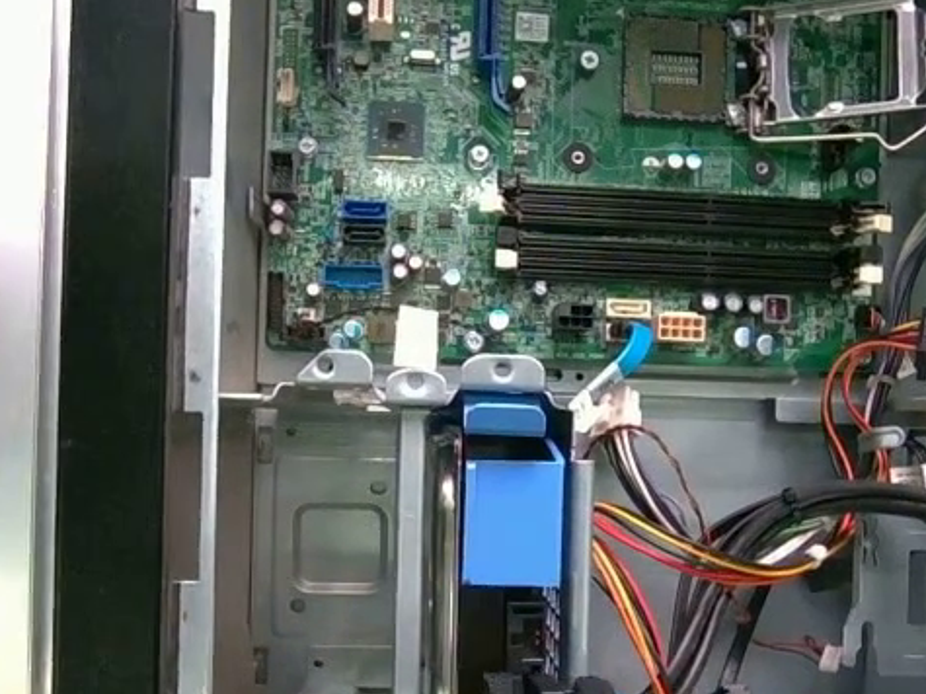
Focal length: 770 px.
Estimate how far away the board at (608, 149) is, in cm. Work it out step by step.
Real size ≈ 24.9 cm
Edge pixels: (269, 140), (879, 157)
Size in pixels = √((879 - 269)² + (157 - 140)²) = 610 px
Depth = focal length · real size / size in pixels = 770 · 24.9 / 610 = 31.4 cm
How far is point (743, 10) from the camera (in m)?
0.314
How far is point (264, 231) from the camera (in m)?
0.299
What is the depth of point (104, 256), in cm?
14.1
